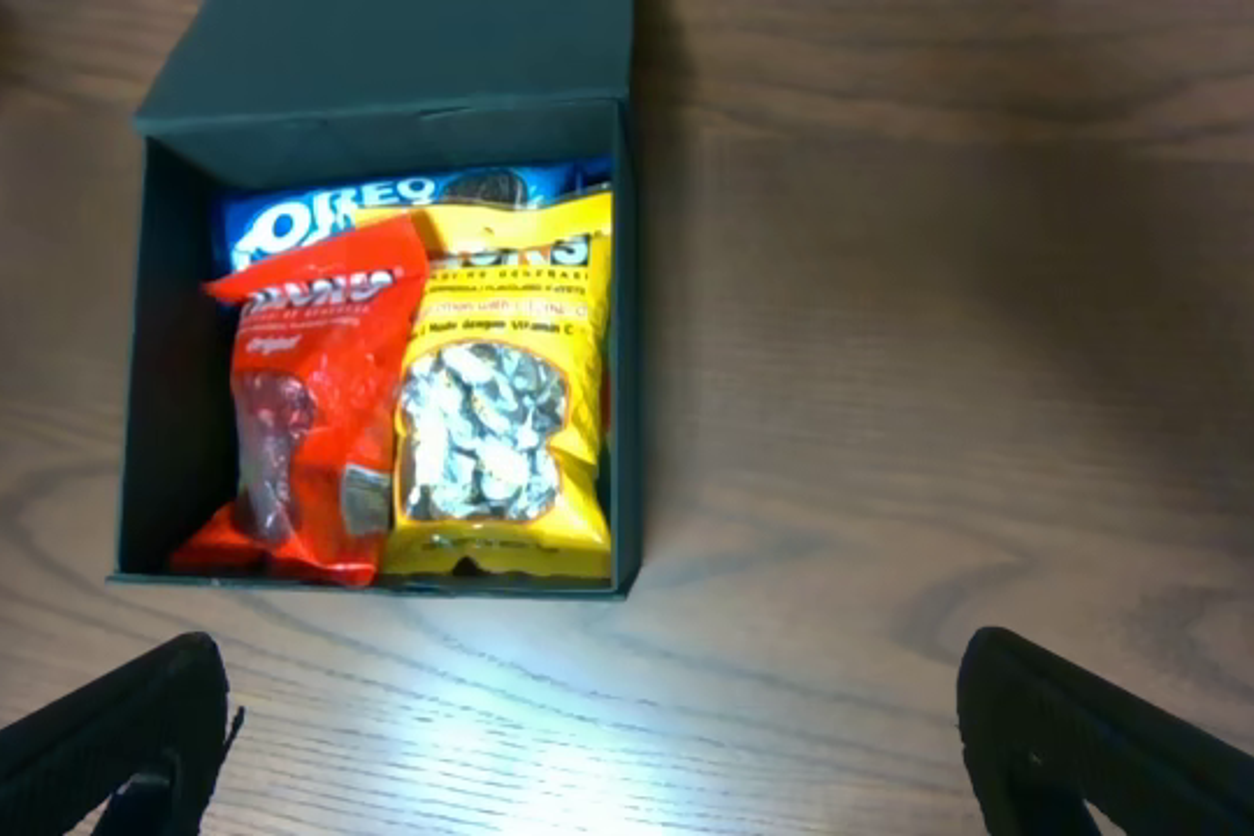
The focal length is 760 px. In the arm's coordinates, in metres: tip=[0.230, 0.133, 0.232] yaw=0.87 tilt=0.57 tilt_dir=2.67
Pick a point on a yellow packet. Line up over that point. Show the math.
Yellow packet: at (502, 363)
Spot straight below the gripper: (663, 561)
Offset right in the picture ~ -0.059 m
Offset up in the picture ~ 0.080 m
Picture right, in the arm's axes = (cos(yaw), sin(yaw)) = (cos(0.87), sin(0.87)) = (0.645, 0.764)
Picture up, in the arm's axes = (-sin(yaw), cos(yaw)) = (-0.764, 0.645)
Move = offset right * picture right + offset up * picture up = -0.059 * (0.645, 0.764) + 0.080 * (-0.764, 0.645) = (-0.099, 0.007) m
New position = tip + move = (0.230, 0.133) + (-0.099, 0.007) = (0.131, 0.140) m
Length of the move = sqrt((-0.099)**2 + 0.007**2) = 0.099 m
Lined up already (within 0.02 m)? 0.099 >= 0.02, so no
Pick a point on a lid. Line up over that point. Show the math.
Lid: at (275, 56)
Spot straight below the gripper: (663, 561)
Offset right in the picture ~ -0.151 m
Offset up in the picture ~ 0.204 m
Picture right, in the arm's axes = (cos(yaw), sin(yaw)) = (cos(0.87), sin(0.87)) = (0.645, 0.764)
Picture up, in the arm's axes = (-sin(yaw), cos(yaw)) = (-0.764, 0.645)
Move = offset right * picture right + offset up * picture up = -0.151 * (0.645, 0.764) + 0.204 * (-0.764, 0.645) = (-0.253, 0.016) m
New position = tip + move = (0.230, 0.133) + (-0.253, 0.016) = (-0.023, 0.149) m
Length of the move = sqrt((-0.253)**2 + 0.016**2) = 0.254 m
Lined up already (within 0.02 m)? 0.254 >= 0.02, so no
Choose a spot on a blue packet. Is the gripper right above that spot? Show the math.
Blue packet: at (275, 221)
Spot straight below the gripper: (663, 561)
Offset right in the picture ~ -0.166 m
Offset up in the picture ~ 0.148 m
Picture right, in the arm's axes = (cos(yaw), sin(yaw)) = (cos(0.87), sin(0.87)) = (0.645, 0.764)
Picture up, in the arm's axes = (-sin(yaw), cos(yaw)) = (-0.764, 0.645)
Move = offset right * picture right + offset up * picture up = -0.166 * (0.645, 0.764) + 0.148 * (-0.764, 0.645) = (-0.220, -0.031) m
New position = tip + move = (0.230, 0.133) + (-0.220, -0.031) = (0.010, 0.102) m
Length of the move = sqrt((-0.220)**2 + (-0.031)**2) = 0.222 m
Lined up (within 0.02 m)? 0.222 >= 0.02, so no
